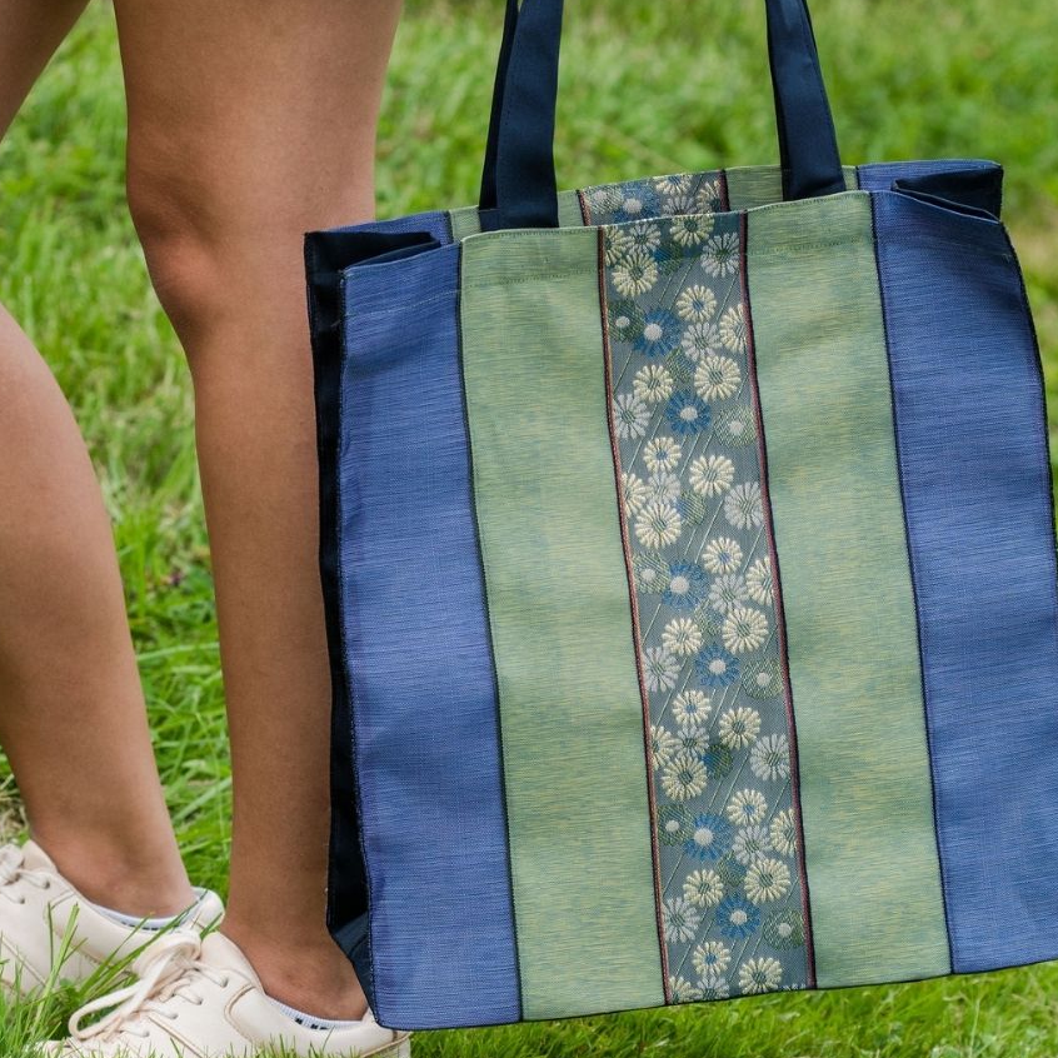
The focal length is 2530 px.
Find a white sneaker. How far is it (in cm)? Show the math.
Location: (205, 1016)
Opposite edges: (44, 1041), (408, 1033)
Apparent span = √((408 - 44)² + (1041 - 1033)²) = 364 px
Physical span ≈ 23.0 cm
Depth = focal length × physical span / apparent span = 2530 × 23.0 / 364 = 159.9 cm
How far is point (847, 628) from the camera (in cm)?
146.6
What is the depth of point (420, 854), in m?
1.444
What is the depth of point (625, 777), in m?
1.453
